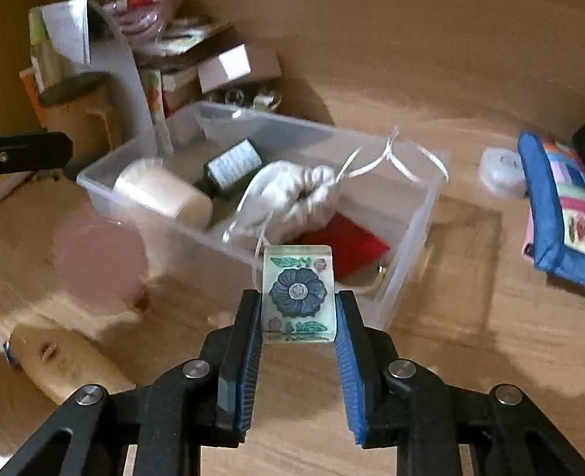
Q: camera to the point at 510,311 distance pls
Answer in centimetres.
A: 23.0 cm
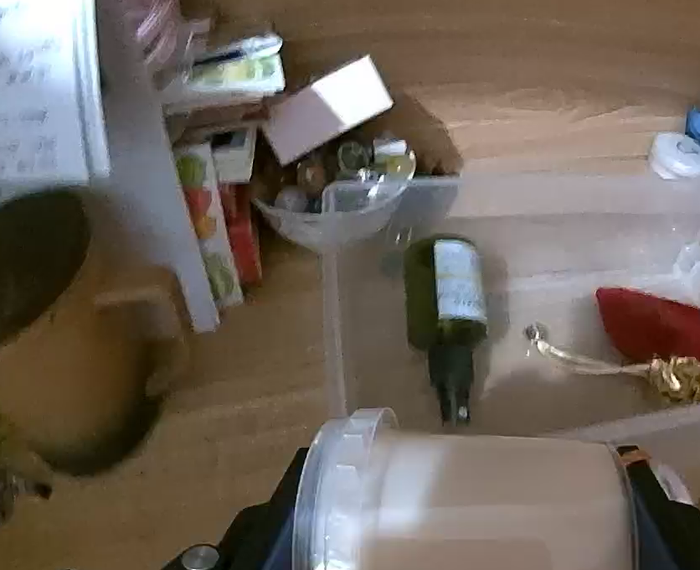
Q: camera to the point at 588,178 distance pls
Answer in centimetres.
A: 26.4 cm
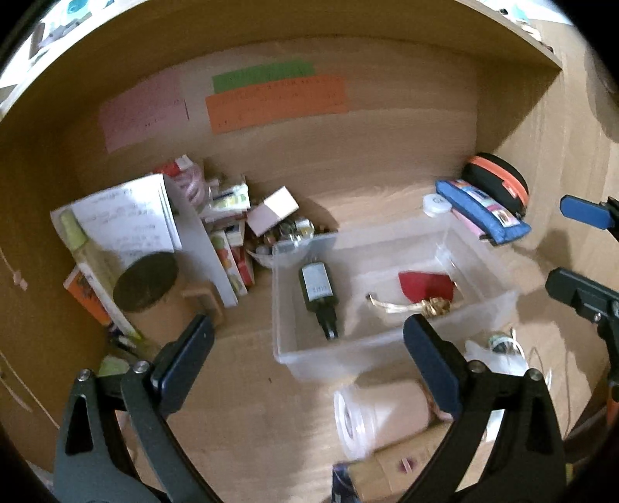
Q: camera to the point at 233,340 distance pls
Answer in centimetres.
A: 27.2 cm
